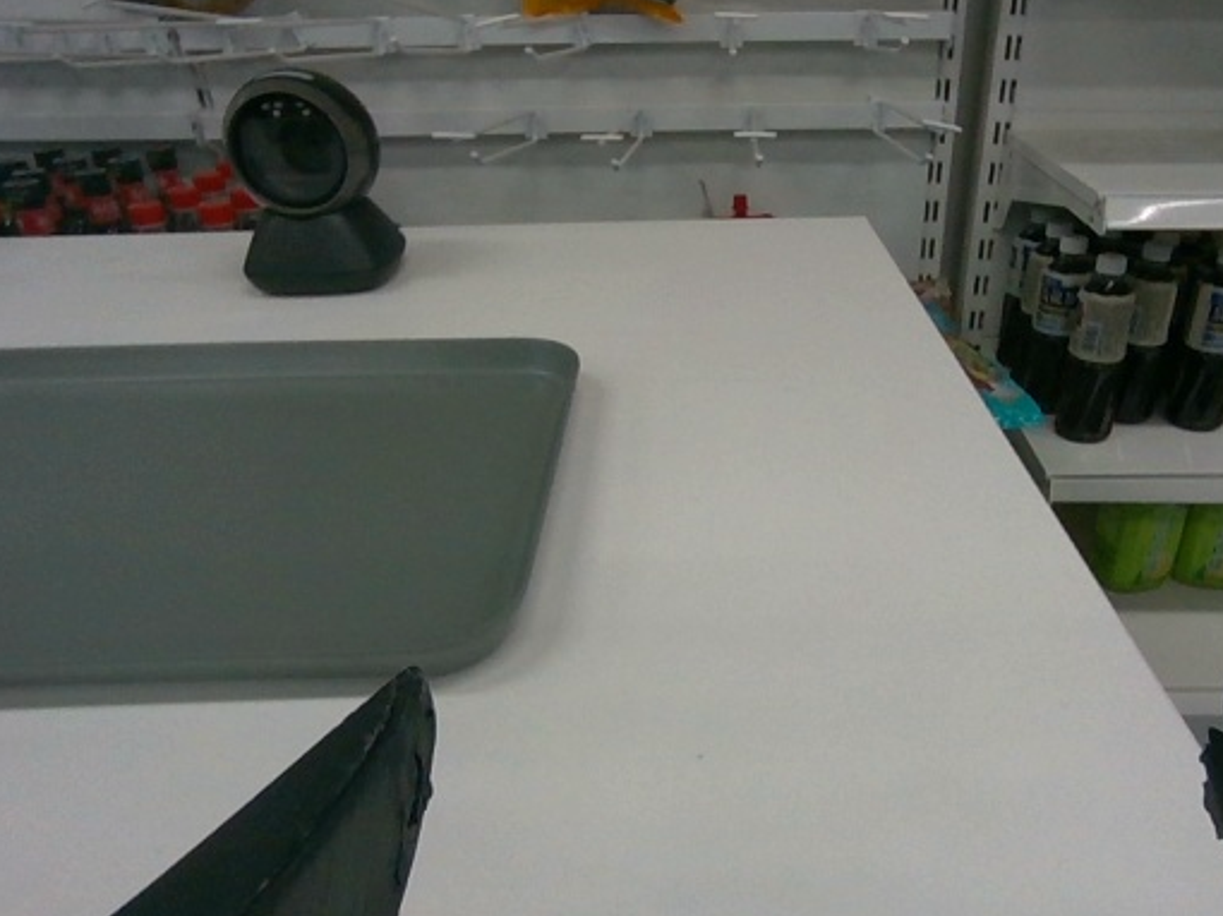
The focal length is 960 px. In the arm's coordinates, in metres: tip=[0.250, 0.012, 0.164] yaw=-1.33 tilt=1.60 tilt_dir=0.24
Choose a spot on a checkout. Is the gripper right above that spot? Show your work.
Checkout: at (787, 600)
Spot straight below the gripper: below the picture
Offset right in the picture ≈ 0.011 m
Offset up in the picture ≈ 0.212 m
Picture right, in the arm's axes = (cos(yaw), sin(yaw)) = (cos(-1.33), sin(-1.33)) = (0.238, -0.971)
Picture up, in the arm's axes = (-sin(yaw), cos(yaw)) = (0.971, 0.238)
Move = offset right × picture right + offset up × picture up = 0.011 × (0.238, -0.971) + 0.212 × (0.971, 0.238) = (0.208, 0.040) m
New position = tip + move = (0.250, 0.012) + (0.208, 0.040) = (0.458, 0.052) m
Length of the move = √(0.208² + 0.040²) = 0.212 m
Lined up (within 0.02 m)? 0.212 ≥ 0.02, so no
